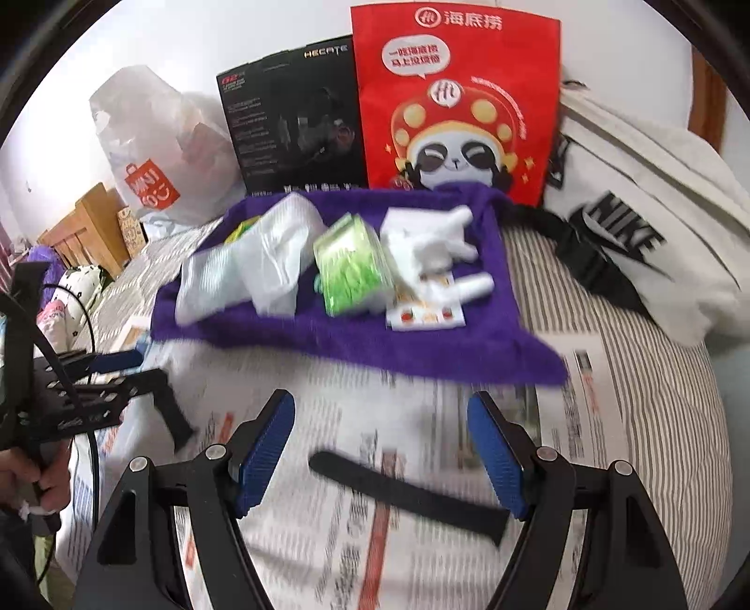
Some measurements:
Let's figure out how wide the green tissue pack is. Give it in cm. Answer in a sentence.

From the image, the width of the green tissue pack is estimated at 6.2 centimetres.

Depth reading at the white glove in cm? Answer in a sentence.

The distance from the camera to the white glove comes out to 23.3 centimetres.

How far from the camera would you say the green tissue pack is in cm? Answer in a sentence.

Relative to the camera, the green tissue pack sits at a depth of 22.0 centimetres.

